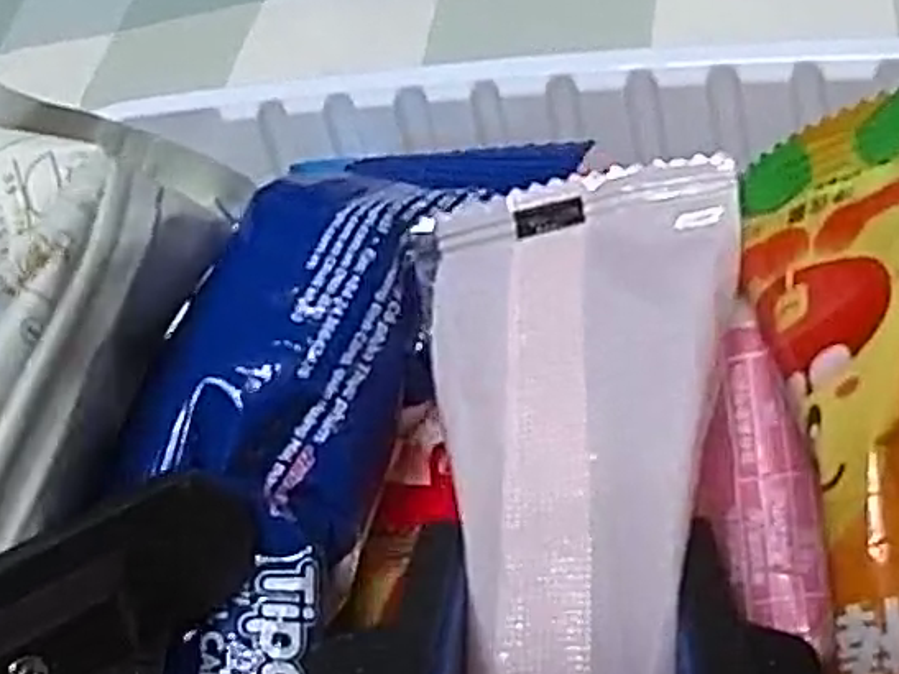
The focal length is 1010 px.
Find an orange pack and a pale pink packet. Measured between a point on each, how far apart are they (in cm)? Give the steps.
Orange pack: at (863, 221), depth ≈ 12.3 cm
Pale pink packet: at (763, 503), depth ≈ 10.7 cm
Difference across the image ≈ 3.6 cm
Depth difference = 12.3 − 10.7 = 1.6 cm
Distance = √(difference across the image² + depth difference²) = √(3.6² + 1.6²) = 3.9 cm
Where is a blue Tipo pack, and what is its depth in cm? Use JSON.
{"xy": [270, 392], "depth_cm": 13.4}
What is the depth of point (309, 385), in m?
0.135
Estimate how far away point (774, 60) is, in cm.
16.3
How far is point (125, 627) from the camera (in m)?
0.107
